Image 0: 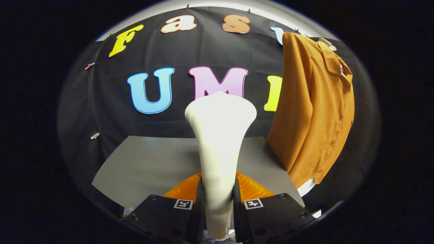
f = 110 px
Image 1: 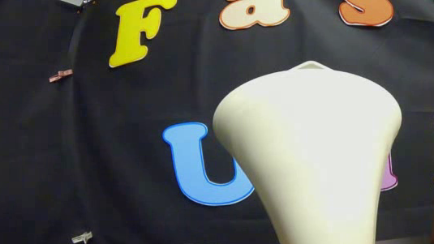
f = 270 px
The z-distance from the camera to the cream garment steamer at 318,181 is 9.3 centimeters.
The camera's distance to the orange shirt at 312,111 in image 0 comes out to 15.0 centimeters.
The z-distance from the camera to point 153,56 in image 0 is 43.4 centimeters.
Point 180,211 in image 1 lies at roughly 87.8 centimeters from the camera.
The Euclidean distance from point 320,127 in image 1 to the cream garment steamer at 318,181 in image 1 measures 2.5 centimeters.
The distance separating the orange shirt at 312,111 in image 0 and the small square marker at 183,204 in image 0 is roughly 23.9 centimeters.
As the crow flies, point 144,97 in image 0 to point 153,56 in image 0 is 29.9 centimeters.
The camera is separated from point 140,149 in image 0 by 27.4 centimeters.
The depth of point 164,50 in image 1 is 89.3 centimeters.
